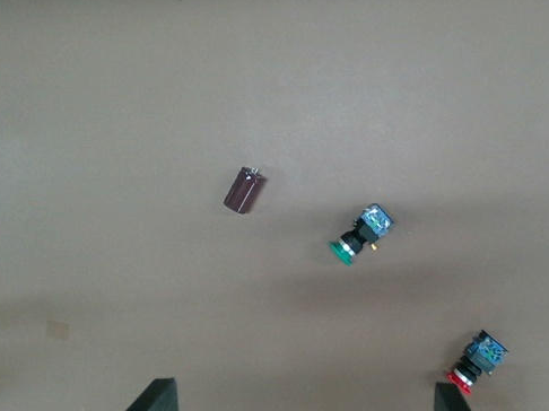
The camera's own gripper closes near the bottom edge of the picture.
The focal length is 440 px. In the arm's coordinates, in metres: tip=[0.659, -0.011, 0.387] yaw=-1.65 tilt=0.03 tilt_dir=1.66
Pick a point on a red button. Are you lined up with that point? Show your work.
Red button: pixel (480, 365)
Where the gripper would land: (334, 244)
Gap right in the image ≈ 0.182 m
Gap up in the image ≈ -0.154 m
Image right, in the arm's axes = (cos(yaw), sin(yaw)) = (cos(-1.65), sin(-1.65)) = (-0.079, -0.997)
Image up, in the arm's axes = (-sin(yaw), cos(yaw)) = (0.997, -0.079)
Move = gap right · image right + gap up · image up = 0.182 · (-0.079, -0.997) + (-0.154) · (0.997, -0.079) = (-0.168, -0.169) m
New position = tip + move = (0.659, -0.011) + (-0.168, -0.169) = (0.491, -0.180) m
Length of the move = √((-0.168)² + (-0.169)²) = 0.238 m
Lined up (within 0.02 m)? 0.238 ≥ 0.02, so no
